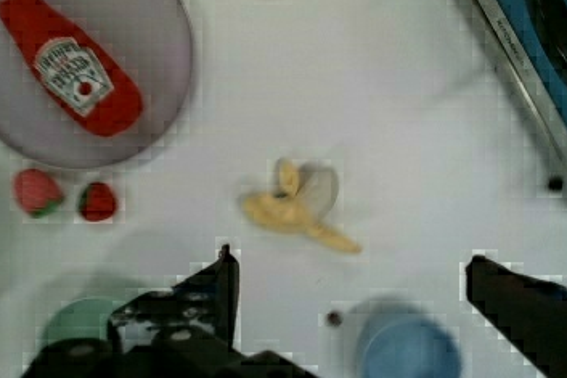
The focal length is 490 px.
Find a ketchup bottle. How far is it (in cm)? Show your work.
Location: (82, 78)
Edge pixels: (44, 84), (89, 39)
Apparent size = sqrt((89 - 44)^2 + (84 - 39)^2) = 64 px
Real size: about 6.2 cm
Distance from the camera = focal length * real size / apparent size = 490 * 6.2 / 64 = 47.5 cm
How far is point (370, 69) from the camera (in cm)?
52.5
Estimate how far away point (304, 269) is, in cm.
50.9
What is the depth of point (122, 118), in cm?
48.9
